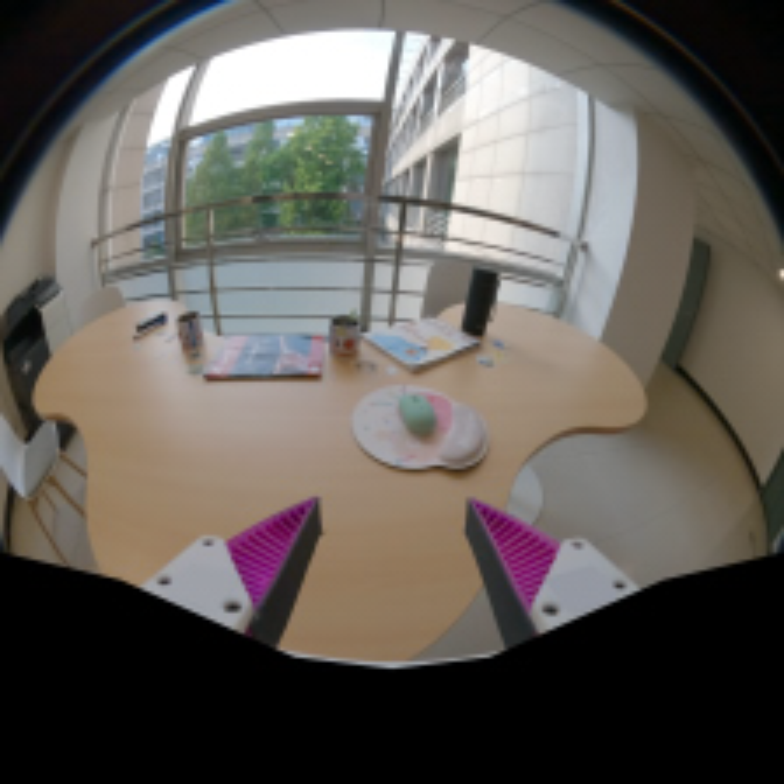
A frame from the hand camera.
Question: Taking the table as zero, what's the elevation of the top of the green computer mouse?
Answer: 40 mm

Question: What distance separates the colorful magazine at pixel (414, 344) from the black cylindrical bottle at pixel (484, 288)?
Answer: 281 mm

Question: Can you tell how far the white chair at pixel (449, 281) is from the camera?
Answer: 1565 mm

